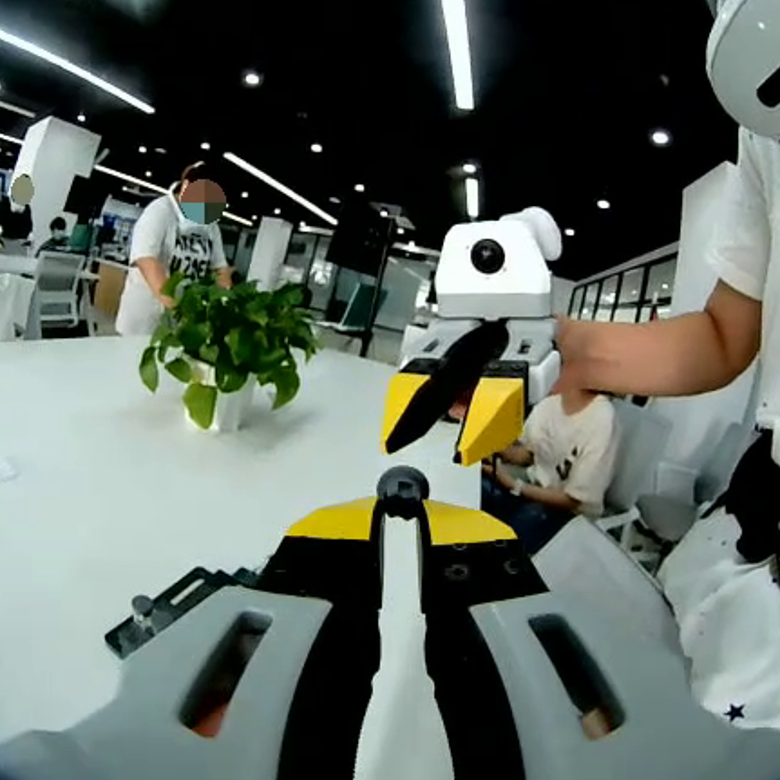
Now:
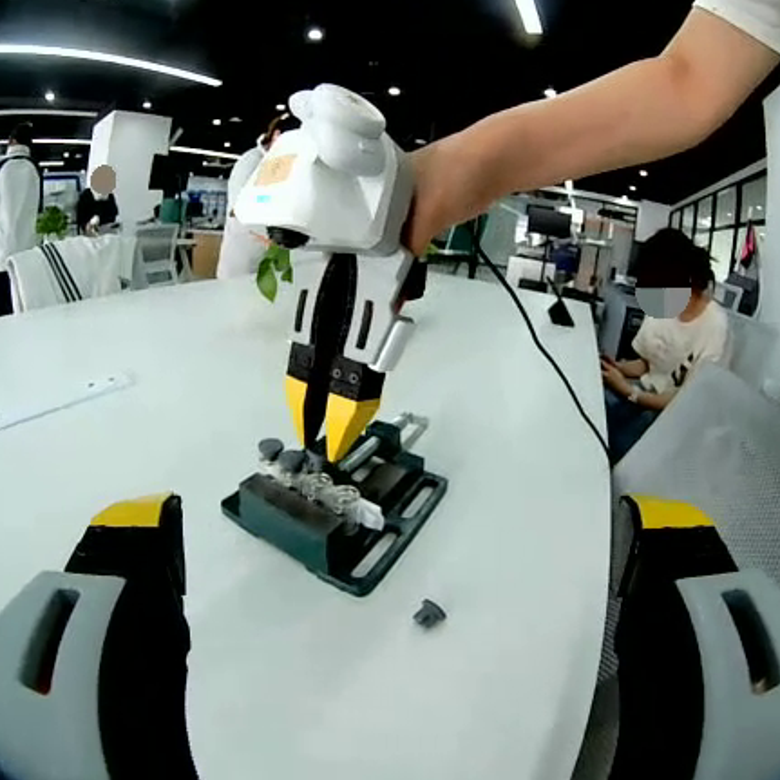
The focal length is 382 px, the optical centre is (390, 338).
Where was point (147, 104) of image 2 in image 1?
[82, 117]
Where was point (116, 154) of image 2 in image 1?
[41, 165]
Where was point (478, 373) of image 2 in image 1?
[354, 487]
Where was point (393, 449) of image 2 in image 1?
hidden
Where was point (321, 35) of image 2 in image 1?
[258, 80]
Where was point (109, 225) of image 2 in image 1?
[21, 241]
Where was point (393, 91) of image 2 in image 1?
[315, 148]
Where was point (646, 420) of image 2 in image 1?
[531, 513]
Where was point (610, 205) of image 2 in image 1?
hidden
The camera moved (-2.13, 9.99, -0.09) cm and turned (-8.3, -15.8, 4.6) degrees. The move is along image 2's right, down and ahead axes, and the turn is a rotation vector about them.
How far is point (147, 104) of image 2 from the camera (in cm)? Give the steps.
Same point in image 1: (82, 117)
Lens distortion: too large to triangulate
Depth ≈ 354.4 cm
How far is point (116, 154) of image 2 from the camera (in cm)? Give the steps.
Same point in image 1: (41, 165)
Lens distortion: too large to triangulate
Depth ≈ 342.0 cm
